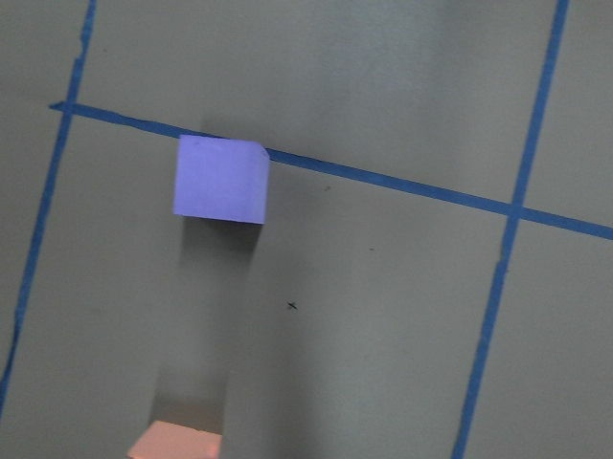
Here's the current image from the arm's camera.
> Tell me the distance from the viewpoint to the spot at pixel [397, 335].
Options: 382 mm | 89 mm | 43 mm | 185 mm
382 mm
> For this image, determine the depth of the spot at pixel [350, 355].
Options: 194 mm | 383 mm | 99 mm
383 mm
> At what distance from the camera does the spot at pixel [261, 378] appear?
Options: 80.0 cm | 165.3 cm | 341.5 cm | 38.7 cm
38.7 cm
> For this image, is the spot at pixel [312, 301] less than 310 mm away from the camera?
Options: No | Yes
No
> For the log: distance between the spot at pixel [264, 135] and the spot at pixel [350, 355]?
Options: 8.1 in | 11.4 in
8.1 in
